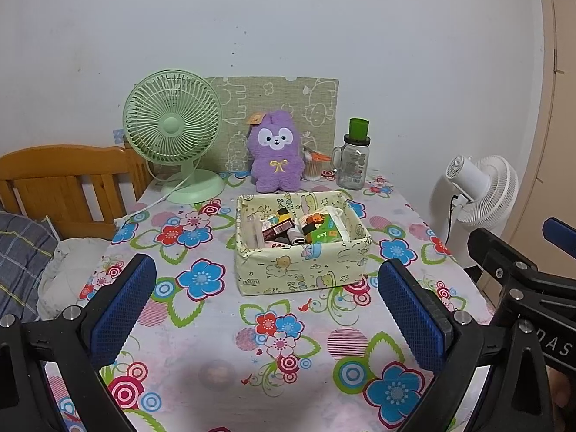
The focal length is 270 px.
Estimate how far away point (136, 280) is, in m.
0.093
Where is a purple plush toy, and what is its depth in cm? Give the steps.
Position in the image: (273, 141)
Edge pixels: (252, 156), (299, 148)
Apparent size = sqrt((299 - 252)**2 + (156 - 148)**2) = 48 px
Actual size ~ 12.5 cm
Distance = focal length * actual size / apparent size = 270 * 12.5 / 48 = 70.3 cm
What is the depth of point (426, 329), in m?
0.066
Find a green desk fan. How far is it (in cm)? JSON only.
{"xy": [171, 115], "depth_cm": 51.1}
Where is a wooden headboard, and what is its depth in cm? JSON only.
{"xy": [45, 175], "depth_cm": 73.9}
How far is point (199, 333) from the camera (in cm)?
32.7
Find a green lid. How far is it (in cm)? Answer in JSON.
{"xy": [357, 125], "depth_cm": 65.3}
